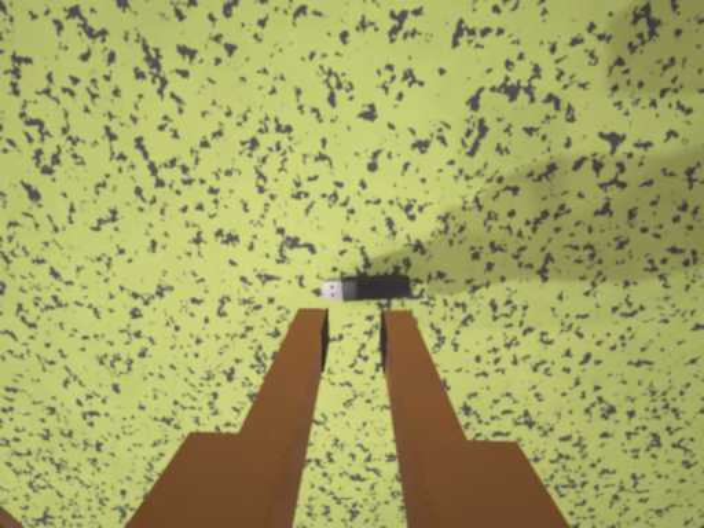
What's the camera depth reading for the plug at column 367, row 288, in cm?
The depth of the plug at column 367, row 288 is 16.3 centimeters.
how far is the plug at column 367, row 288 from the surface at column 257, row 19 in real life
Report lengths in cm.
The straight-line distance between the surface at column 257, row 19 and the plug at column 367, row 288 is 15.3 centimeters.
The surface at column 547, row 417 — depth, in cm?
The surface at column 547, row 417 is at a depth of 19.2 centimeters.
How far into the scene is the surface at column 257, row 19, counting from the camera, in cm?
From the look of it, the surface at column 257, row 19 is 13.5 centimeters from the camera.
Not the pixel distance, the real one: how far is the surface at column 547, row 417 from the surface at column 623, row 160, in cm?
As the crow flies, the surface at column 547, row 417 to the surface at column 623, row 160 is 17.5 centimeters.
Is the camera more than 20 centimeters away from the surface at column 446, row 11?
No.
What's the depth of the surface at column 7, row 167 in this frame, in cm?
From where the picture was taken, the surface at column 7, row 167 is about 15.8 centimeters away.
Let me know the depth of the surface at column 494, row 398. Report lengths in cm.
The range from the camera to the surface at column 494, row 398 is 18.9 centimeters.
